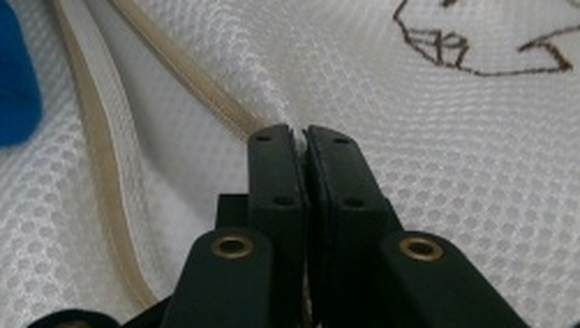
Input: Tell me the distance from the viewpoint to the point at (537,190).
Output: 0.14 metres
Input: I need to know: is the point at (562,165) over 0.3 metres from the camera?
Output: no
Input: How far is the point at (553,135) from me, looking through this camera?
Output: 0.16 metres
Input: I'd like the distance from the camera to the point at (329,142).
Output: 0.11 metres
